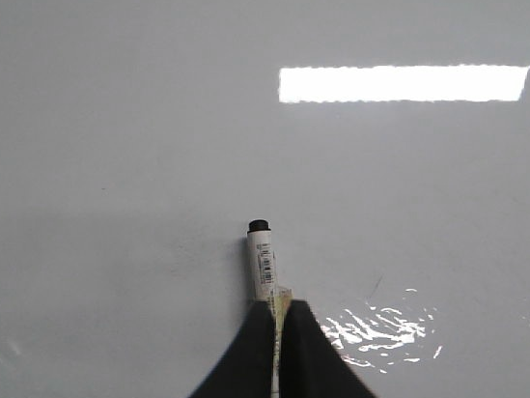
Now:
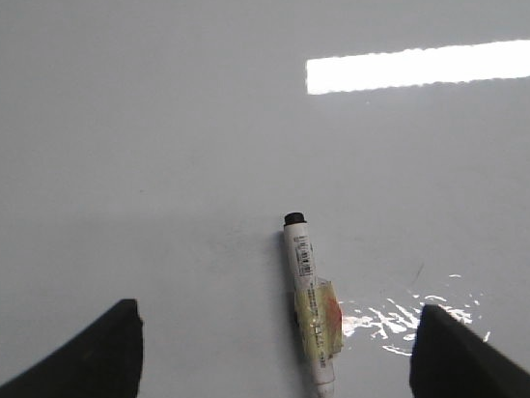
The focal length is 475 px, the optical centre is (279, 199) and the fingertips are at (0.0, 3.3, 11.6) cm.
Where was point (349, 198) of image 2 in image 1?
[314, 209]
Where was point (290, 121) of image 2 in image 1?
[260, 127]
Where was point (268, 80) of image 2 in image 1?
[242, 85]
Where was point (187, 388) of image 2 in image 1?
[139, 393]
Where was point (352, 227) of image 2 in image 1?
[316, 237]
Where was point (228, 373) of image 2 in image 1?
[182, 379]
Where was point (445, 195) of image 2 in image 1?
[406, 211]
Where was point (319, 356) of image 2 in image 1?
[274, 365]
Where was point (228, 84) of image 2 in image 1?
[200, 86]
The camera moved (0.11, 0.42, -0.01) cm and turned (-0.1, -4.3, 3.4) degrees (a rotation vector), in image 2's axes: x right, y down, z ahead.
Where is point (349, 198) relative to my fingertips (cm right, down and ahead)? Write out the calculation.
In image 1: (314, 209)
Lens distortion: small
Without the rotation = (314, 209) rotated by (0.1, 4.3, -3.4) degrees = (351, 205)
Disparity in y = 205 - 198 = 7 px, too small to triangulate
Depth ~ 33.8 cm
Right of the camera = (x - centre x) * depth / focal length = (349 - 279) * 33.8 / 475 = 5.0 cm
Down from the camera = (y - centre y) * depth / focal length = (198 - 199) * 33.8 / 475 = -0.1 cm
Offset = (right, down, depth) - fingertips = (5.0, -0.1, 33.8) - (0.0, 3.3, 11.6) = (5.0, -3.4, 22.2) cm
Would the fingertips close on that exact spot? no
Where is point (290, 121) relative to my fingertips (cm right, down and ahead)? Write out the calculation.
In image 1: (260, 127)
Lens distortion: small
Without the rotation = (260, 127) rotated by (0.1, 4.3, -3.4) degrees = (291, 126)
Disparity in y = 126 - 121 = 5 px, too small to triangulate
Depth ~ 34.7 cm
Right of the camera = (x - centre x) * depth / focal length = (290 - 279) * 34.7 / 475 = 0.8 cm
Down from the camera = (y - centre y) * depth / focal length = (121 - 199) * 34.7 / 475 = -5.7 cm
Offset = (right, down, depth) - fingertips = (0.8, -5.7, 34.7) - (0.0, 3.3, 11.6) = (0.8, -9.0, 23.1) cm
Would the fingertips close on that exact spot? no
